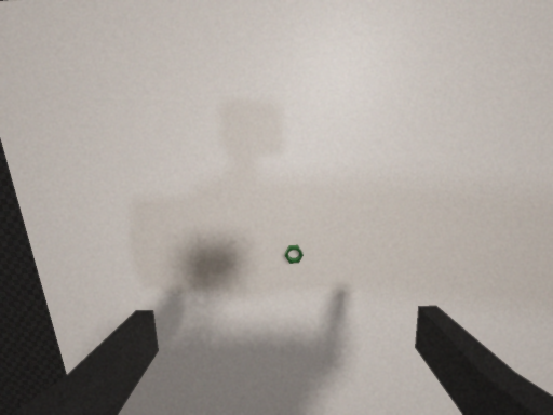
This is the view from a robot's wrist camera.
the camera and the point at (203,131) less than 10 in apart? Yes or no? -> Yes
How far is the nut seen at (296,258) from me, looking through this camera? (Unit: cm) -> 15.4 cm
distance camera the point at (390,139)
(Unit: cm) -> 14.2 cm
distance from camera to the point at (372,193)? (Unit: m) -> 0.148 m
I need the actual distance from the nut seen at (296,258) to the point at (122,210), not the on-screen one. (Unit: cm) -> 10.8 cm
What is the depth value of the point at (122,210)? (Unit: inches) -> 6.0 in
